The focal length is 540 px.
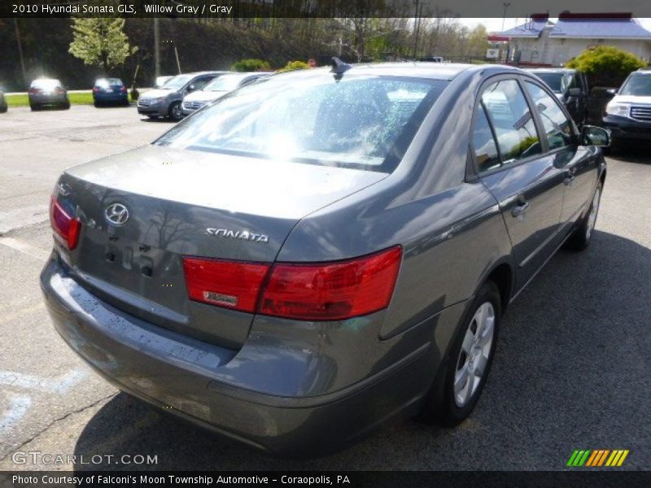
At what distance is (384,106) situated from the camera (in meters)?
2.59

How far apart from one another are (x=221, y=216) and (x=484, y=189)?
131 centimetres

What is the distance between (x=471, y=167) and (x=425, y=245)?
0.66 m

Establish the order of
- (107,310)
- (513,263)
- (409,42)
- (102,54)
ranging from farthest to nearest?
(409,42) → (102,54) → (513,263) → (107,310)

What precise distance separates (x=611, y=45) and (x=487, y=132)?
49540 mm

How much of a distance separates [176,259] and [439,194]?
106cm

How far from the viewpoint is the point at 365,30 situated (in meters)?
53.7

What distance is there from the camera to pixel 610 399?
289 cm

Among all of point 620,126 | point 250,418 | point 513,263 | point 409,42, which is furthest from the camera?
point 409,42

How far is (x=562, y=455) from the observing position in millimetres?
2459

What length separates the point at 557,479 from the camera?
2324 millimetres

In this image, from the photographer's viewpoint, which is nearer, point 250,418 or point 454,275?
point 250,418

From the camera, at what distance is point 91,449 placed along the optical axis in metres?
2.41

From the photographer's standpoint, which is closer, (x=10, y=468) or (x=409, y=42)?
(x=10, y=468)

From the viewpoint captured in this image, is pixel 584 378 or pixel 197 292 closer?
pixel 197 292

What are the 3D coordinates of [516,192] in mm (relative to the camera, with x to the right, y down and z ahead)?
(990, -268, 2820)

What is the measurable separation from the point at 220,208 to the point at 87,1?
3952cm

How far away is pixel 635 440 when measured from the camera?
2574mm

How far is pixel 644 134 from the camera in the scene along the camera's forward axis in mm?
11133

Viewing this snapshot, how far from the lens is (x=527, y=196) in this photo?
117 inches

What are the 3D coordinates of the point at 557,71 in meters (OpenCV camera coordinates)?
(5.67, -4.22, 13.31)

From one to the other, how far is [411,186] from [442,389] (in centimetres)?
89

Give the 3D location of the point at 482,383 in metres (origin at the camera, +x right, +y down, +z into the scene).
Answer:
(0.80, 0.71, 2.78)
